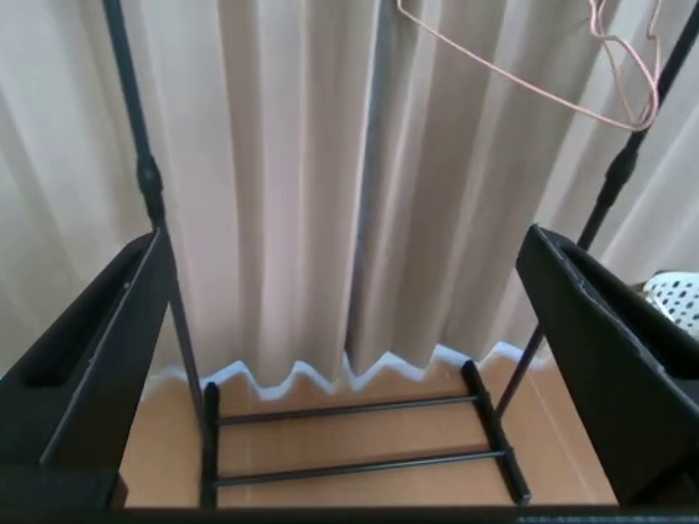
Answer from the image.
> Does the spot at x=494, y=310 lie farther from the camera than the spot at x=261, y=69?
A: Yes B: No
A
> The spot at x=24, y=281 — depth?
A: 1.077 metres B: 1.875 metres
A
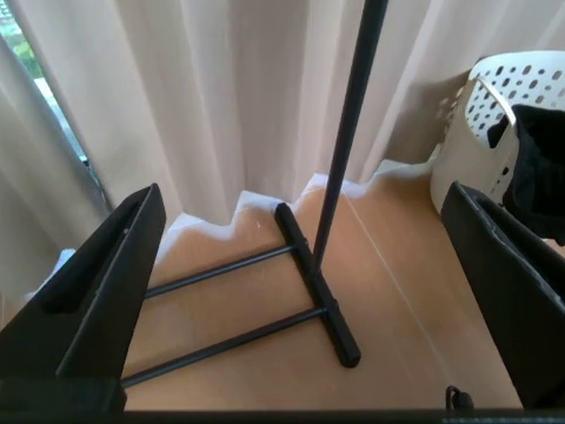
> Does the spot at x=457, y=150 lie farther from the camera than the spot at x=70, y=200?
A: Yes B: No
A
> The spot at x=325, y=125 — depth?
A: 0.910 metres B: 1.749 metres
A
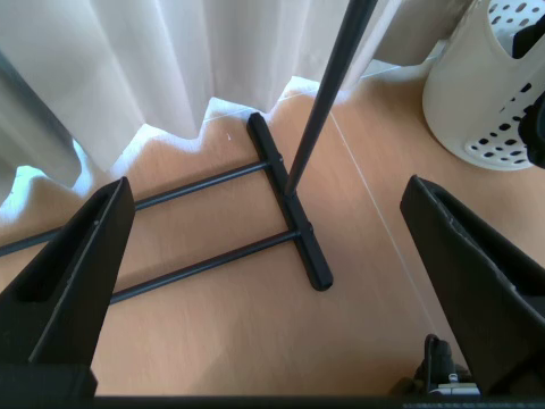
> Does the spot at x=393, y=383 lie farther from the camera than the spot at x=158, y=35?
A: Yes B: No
A
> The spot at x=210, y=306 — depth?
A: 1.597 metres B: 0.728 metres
B
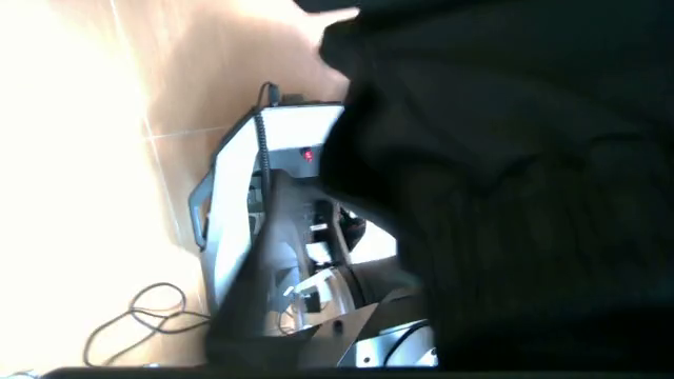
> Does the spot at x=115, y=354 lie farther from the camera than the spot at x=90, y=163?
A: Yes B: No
A
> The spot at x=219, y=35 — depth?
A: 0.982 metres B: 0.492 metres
A
